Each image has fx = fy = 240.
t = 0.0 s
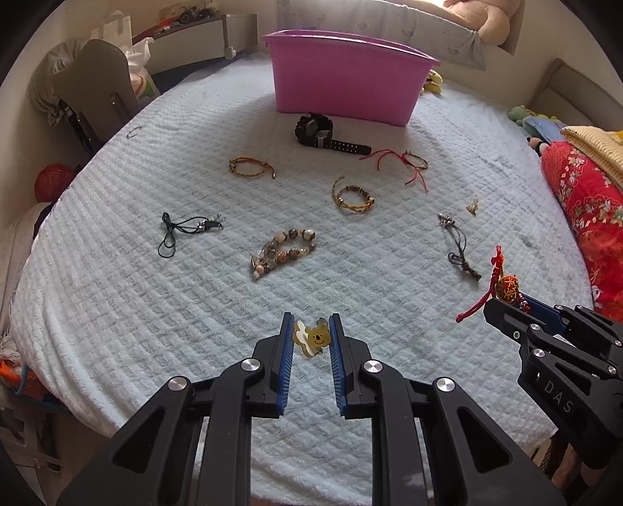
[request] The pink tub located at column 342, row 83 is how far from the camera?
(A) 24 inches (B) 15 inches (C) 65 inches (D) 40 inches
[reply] (B) 15 inches
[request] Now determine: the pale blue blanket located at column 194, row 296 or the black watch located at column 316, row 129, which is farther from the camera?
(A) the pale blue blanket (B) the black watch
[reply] (B) the black watch
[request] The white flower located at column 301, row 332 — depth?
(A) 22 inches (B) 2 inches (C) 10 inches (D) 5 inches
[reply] (D) 5 inches
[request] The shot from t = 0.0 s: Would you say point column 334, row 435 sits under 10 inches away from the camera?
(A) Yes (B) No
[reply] (A) Yes
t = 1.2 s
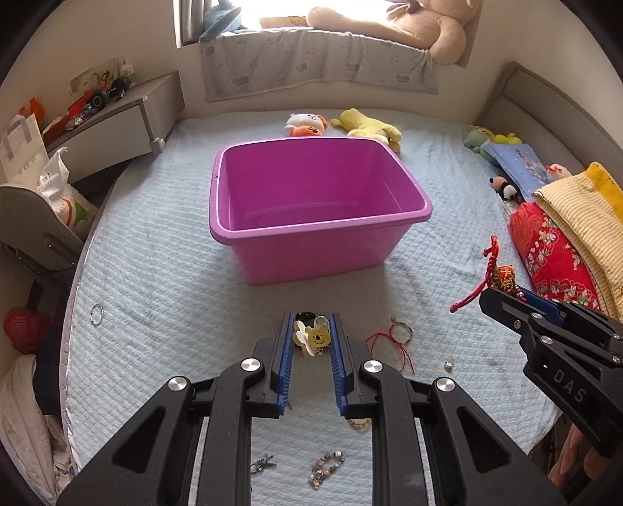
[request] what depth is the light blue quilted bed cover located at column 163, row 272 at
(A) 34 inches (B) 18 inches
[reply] (B) 18 inches
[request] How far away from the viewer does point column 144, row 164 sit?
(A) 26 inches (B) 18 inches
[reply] (A) 26 inches
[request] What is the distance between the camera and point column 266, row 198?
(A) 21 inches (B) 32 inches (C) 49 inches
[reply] (A) 21 inches
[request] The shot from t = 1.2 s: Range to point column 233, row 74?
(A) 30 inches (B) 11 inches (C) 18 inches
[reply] (A) 30 inches
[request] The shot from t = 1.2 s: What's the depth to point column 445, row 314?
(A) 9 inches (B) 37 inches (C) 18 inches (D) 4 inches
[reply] (C) 18 inches
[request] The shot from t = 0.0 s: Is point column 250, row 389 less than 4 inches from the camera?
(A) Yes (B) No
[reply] (A) Yes
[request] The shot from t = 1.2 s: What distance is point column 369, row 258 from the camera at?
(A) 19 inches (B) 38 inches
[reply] (A) 19 inches
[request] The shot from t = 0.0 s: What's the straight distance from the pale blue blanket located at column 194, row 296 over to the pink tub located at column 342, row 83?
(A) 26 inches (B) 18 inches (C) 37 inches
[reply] (B) 18 inches
